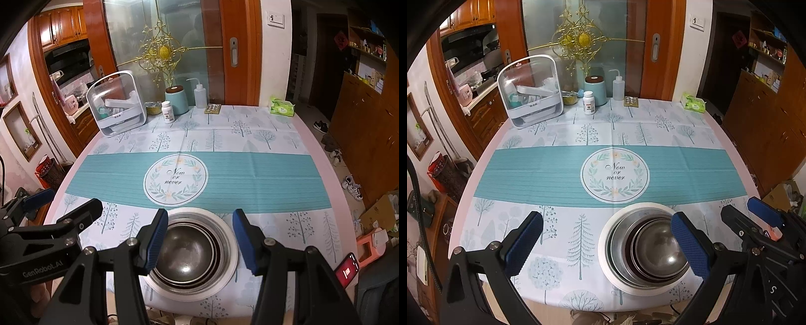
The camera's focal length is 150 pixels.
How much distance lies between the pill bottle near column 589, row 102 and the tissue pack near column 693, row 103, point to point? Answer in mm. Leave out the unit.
561
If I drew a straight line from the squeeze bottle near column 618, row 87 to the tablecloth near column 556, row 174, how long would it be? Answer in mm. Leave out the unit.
527
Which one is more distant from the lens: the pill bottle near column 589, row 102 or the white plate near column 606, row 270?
pill bottle
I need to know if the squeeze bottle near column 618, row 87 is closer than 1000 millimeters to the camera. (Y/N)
Y
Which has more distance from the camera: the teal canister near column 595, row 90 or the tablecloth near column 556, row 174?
teal canister
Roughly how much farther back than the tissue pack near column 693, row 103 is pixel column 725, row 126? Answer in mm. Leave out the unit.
1037
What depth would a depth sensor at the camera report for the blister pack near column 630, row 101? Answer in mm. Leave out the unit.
717
